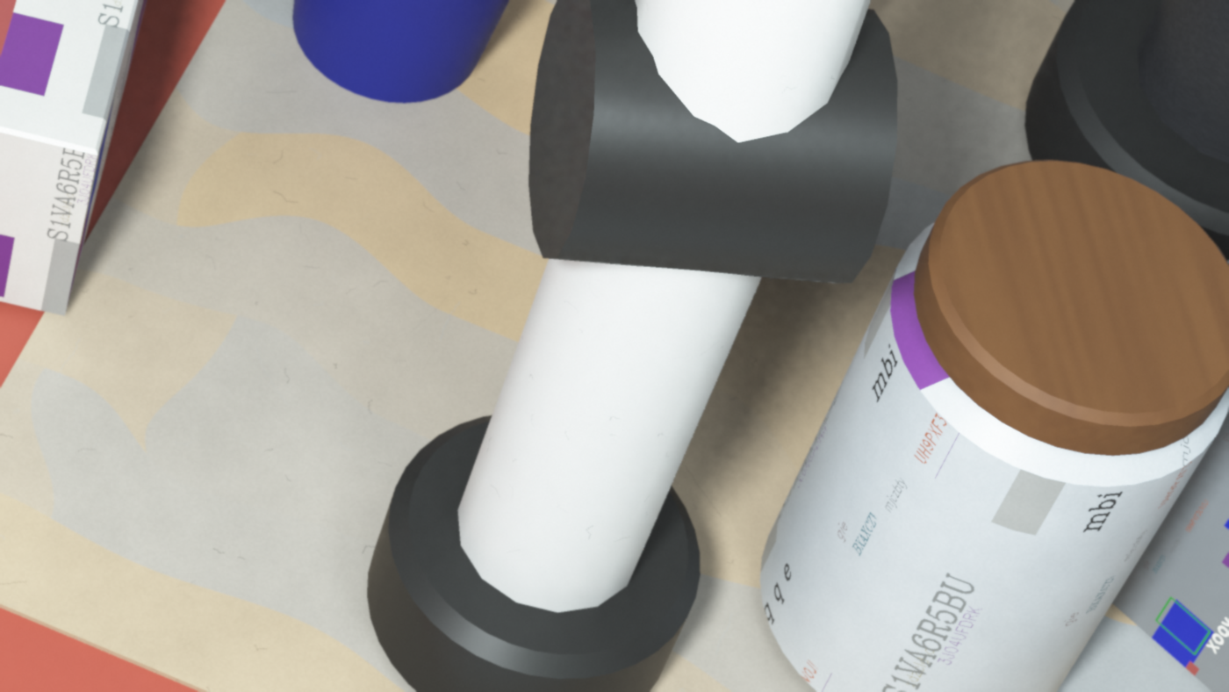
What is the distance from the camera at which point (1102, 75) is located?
3.274 ft

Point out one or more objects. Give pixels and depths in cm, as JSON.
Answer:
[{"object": "jar", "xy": [1003, 438], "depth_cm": 80.3}]

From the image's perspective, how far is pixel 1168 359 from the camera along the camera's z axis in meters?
0.805

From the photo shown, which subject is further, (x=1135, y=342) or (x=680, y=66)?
(x=1135, y=342)

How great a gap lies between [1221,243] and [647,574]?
211 millimetres

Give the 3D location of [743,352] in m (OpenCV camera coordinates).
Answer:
(0.033, 0.002, 0.955)

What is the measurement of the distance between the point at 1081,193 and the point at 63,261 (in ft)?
0.809

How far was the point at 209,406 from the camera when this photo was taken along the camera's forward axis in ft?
2.965

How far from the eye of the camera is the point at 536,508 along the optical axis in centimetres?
82.2

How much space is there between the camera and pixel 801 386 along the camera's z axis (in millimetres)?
953

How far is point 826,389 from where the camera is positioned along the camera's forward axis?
0.954 metres

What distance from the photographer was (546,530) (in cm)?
82.5

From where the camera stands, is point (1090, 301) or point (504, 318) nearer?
point (1090, 301)

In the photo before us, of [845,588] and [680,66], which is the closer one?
[680,66]

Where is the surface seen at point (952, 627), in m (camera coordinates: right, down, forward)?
(0.078, 0.065, 0.849)

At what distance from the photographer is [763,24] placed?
70.3 centimetres

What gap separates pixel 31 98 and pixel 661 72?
20.6 cm

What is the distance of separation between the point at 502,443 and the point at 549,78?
0.100 m
